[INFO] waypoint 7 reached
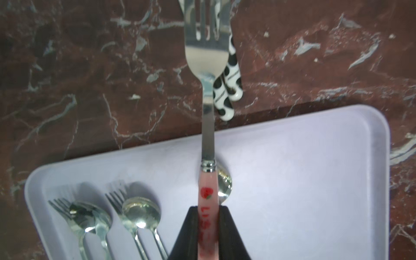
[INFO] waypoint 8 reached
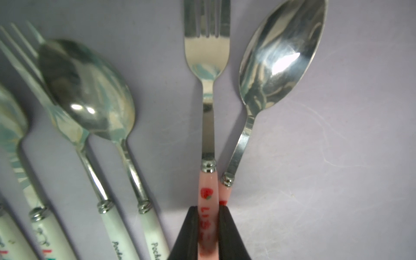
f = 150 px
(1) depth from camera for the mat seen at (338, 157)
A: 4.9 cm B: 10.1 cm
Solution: B
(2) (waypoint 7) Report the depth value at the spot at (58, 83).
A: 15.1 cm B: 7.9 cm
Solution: A
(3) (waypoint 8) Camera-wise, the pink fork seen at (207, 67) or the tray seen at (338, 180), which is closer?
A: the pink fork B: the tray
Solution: A
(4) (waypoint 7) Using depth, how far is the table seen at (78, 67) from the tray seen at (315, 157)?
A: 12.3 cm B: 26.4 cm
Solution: B
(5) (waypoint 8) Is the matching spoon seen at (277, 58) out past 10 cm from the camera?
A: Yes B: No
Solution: B
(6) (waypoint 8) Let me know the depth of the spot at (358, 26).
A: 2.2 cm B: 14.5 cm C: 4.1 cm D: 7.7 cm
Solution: D
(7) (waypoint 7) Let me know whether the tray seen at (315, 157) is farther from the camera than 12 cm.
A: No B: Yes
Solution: B
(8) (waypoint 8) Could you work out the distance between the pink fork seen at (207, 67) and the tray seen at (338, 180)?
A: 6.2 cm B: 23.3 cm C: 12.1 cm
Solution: C
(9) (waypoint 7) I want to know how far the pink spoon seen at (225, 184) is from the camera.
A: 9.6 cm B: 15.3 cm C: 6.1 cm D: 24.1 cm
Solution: B
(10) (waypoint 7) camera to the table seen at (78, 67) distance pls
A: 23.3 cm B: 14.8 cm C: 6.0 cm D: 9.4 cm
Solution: B
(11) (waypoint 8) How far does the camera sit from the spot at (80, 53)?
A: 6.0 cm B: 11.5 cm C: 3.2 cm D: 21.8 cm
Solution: A
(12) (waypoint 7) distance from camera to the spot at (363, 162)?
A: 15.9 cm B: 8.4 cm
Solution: A
